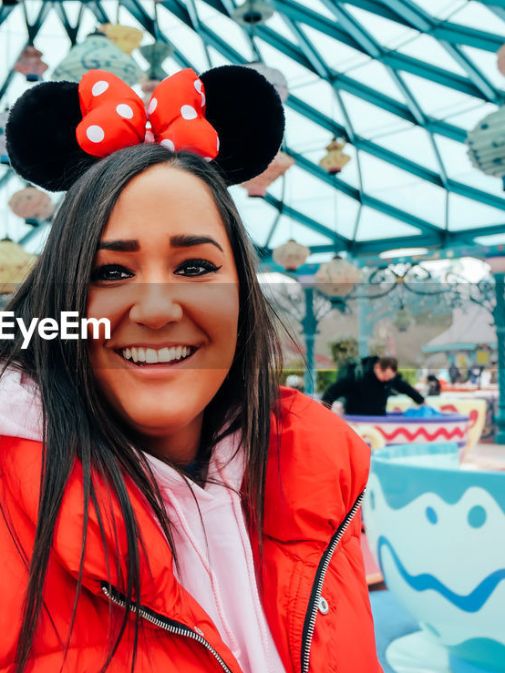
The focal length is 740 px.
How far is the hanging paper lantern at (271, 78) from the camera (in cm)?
491.8
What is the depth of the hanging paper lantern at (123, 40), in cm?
571.5
